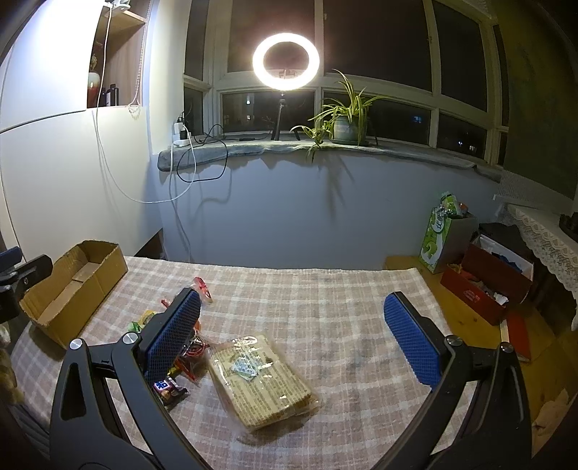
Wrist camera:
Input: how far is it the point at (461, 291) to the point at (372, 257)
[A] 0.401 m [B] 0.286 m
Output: A
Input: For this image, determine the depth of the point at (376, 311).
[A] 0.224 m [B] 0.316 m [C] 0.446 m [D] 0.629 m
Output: B
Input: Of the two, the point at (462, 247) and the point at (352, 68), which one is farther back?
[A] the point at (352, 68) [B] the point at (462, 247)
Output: A
